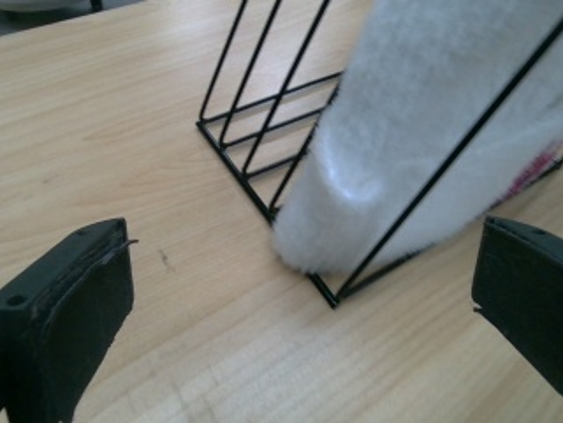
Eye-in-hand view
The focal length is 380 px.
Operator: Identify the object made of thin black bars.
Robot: It is a wire rack or basket.
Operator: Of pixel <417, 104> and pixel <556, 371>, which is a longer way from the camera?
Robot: pixel <417, 104>
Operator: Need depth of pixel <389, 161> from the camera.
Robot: It's about 16.1 centimetres away.
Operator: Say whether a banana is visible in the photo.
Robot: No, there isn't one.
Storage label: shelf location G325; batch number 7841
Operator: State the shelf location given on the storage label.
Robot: G325
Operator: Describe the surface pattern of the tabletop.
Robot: It has a light wood-grain pattern.
